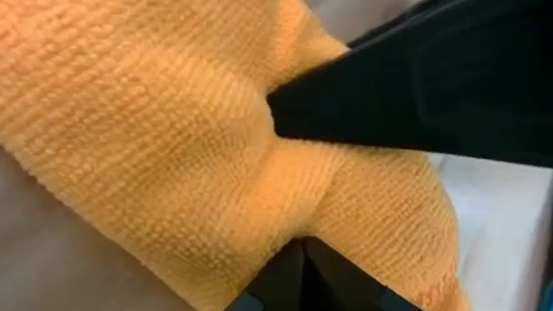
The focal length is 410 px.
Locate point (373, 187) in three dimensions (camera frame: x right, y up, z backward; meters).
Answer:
(0.026, -0.009, -0.113)

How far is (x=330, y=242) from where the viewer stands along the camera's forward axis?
107 millimetres

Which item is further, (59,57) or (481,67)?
(481,67)

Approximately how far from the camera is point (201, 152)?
0.092 meters

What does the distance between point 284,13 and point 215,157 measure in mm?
45

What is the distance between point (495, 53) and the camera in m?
0.098

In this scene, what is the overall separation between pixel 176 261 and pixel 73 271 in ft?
0.073

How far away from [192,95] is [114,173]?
0.077 feet

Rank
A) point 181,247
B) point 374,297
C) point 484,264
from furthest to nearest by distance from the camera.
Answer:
point 484,264, point 181,247, point 374,297

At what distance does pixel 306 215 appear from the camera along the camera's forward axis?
10.4 centimetres

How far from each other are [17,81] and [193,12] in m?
0.039

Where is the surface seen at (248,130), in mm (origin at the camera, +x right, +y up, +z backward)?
(-7, 6, -99)

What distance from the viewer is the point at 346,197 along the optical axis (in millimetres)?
110

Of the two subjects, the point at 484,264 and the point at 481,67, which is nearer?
the point at 481,67

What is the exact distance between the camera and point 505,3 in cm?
9.4

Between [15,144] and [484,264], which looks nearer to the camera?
[15,144]

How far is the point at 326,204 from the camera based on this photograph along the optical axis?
0.354 ft

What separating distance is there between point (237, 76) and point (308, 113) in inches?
0.83

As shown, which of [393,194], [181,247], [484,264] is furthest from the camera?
[484,264]

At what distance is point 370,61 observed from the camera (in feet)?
0.338

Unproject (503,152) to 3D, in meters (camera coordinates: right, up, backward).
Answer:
(0.055, 0.001, -0.102)

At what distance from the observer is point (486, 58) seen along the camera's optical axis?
0.322 feet

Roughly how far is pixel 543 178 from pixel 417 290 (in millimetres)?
197
